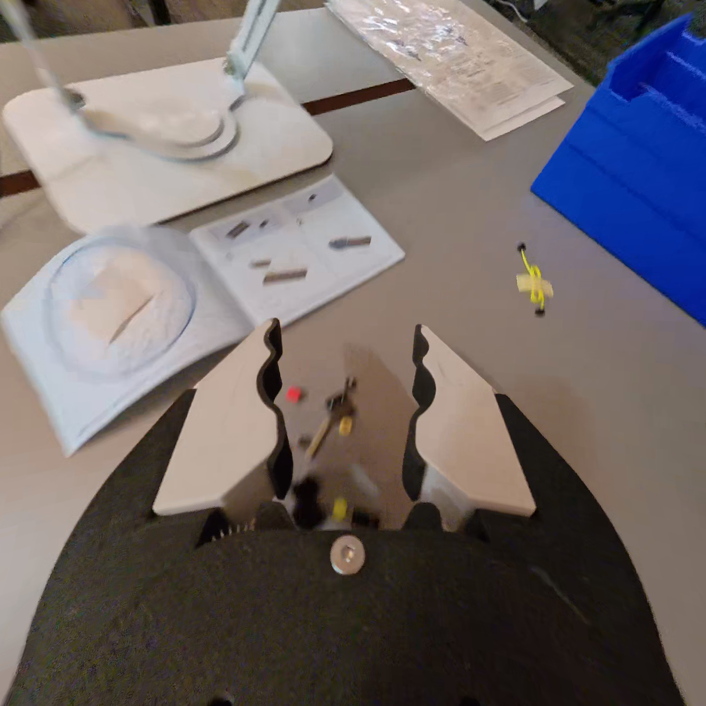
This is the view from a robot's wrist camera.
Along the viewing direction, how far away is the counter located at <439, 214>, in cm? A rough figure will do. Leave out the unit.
28
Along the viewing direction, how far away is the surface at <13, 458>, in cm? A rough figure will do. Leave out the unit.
16
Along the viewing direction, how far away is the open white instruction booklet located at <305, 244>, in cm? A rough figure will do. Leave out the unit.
24
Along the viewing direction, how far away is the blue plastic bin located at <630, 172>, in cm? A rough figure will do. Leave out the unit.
25
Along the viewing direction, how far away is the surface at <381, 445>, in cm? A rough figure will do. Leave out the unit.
19
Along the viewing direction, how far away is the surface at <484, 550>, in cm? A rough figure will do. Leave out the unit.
5
